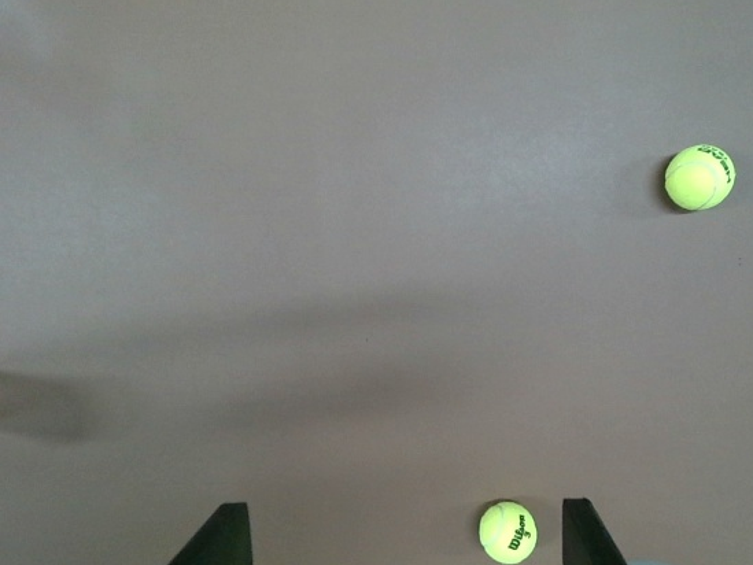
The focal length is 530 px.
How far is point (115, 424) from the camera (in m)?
0.650
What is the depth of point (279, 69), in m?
0.575
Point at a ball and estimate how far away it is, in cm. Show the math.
Pixel: (700, 176)
Opposite edges: (700, 144), (700, 209)
Size in the image = 209 - 144 = 65 px
Physical size ~ 6.5 cm
Distance from the camera = focal length * physical size / size in the image = 530 * 6.5 / 65 = 53.0 cm
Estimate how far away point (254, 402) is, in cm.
64.2
